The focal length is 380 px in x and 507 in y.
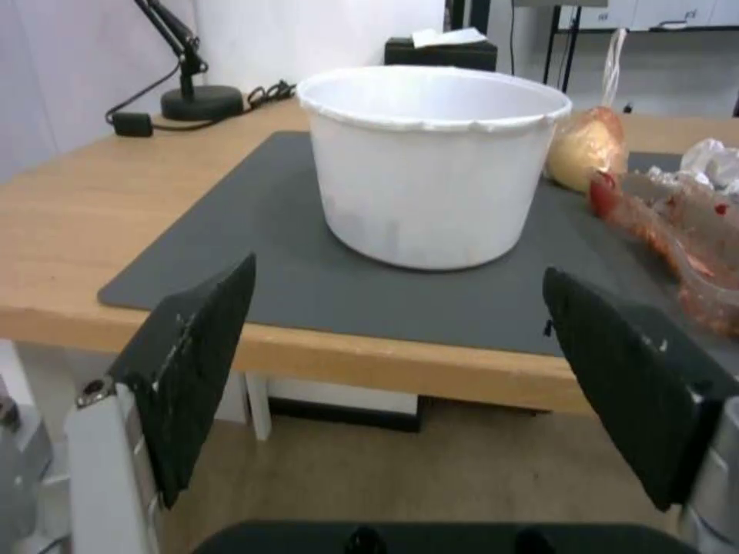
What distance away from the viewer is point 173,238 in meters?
0.34

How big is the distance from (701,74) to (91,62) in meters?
3.48

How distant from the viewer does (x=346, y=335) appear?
251mm

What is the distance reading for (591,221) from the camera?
36.9 centimetres

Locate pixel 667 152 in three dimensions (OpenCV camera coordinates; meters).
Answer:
(0.448, -0.143, 0.555)

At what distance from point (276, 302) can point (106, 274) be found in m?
0.15

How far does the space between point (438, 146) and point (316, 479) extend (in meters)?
0.99

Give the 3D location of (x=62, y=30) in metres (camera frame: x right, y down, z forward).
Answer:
(-0.713, -0.436, 0.863)

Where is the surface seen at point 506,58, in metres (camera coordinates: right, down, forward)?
(0.997, -1.196, 2.688)

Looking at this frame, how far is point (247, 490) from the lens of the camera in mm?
1054

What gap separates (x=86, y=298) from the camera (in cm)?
28.1

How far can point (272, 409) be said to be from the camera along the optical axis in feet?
4.06

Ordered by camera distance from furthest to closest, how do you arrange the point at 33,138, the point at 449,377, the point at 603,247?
1. the point at 33,138
2. the point at 603,247
3. the point at 449,377

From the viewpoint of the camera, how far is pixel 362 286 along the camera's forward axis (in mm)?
291

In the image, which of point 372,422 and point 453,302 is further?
point 372,422

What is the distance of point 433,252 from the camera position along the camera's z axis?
0.959 feet

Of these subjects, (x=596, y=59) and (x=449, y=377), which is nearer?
(x=449, y=377)

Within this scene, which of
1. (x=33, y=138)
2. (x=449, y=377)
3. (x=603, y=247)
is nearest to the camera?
(x=449, y=377)

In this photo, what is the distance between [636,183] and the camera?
0.39m

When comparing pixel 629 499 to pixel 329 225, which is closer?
pixel 329 225

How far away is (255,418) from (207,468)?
0.556 feet

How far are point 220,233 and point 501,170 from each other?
249mm

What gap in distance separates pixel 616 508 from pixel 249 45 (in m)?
1.30
